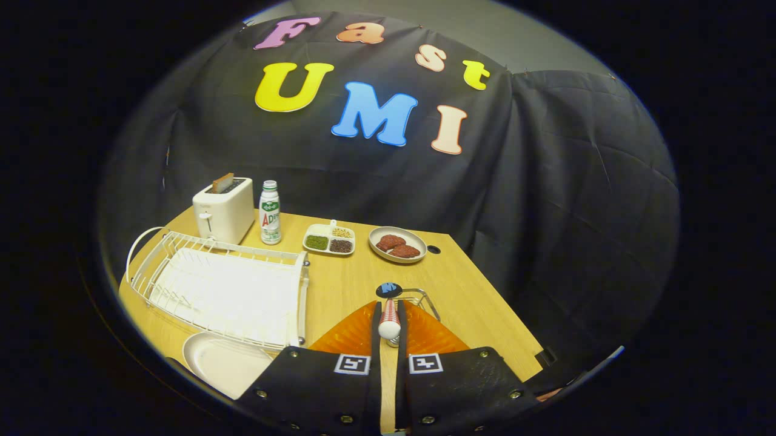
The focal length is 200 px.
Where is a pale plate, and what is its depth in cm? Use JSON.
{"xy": [416, 243], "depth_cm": 69.7}
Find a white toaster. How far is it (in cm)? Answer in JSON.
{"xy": [225, 212], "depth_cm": 34.4}
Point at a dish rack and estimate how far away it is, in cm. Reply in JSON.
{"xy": [230, 286], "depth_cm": 29.7}
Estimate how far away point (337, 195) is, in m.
0.865
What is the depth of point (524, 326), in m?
0.371
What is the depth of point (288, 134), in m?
0.660
